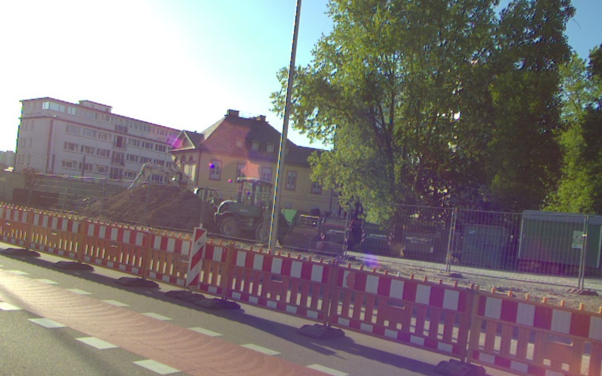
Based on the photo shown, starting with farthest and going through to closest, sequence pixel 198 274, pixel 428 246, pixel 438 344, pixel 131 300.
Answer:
pixel 428 246
pixel 198 274
pixel 131 300
pixel 438 344

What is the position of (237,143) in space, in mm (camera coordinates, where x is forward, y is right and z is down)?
(74342, -8805, -5832)

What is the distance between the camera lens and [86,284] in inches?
391

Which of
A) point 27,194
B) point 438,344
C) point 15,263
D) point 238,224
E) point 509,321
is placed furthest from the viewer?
point 27,194

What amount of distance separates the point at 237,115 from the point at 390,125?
38922 mm

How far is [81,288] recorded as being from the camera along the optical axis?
9.40 metres

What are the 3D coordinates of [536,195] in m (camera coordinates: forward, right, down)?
(31.34, 13.43, 0.44)

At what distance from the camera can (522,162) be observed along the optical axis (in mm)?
32121

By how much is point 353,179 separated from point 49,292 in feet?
98.0

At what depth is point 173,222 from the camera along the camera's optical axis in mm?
24312

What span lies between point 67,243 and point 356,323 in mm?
11637

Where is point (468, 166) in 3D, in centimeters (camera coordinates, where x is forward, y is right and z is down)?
(4455, 1353, -165)

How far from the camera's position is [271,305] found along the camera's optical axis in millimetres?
8930

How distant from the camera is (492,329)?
392 inches

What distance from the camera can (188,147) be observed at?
7435cm

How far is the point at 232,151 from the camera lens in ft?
239

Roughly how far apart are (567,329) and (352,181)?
102ft

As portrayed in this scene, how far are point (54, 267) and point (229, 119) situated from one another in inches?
2665

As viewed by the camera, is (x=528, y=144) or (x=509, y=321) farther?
(x=528, y=144)

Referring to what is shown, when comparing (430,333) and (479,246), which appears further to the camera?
(479,246)

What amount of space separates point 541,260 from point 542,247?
0.65 m

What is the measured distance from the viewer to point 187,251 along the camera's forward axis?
10.2 meters

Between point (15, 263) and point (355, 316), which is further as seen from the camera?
point (15, 263)
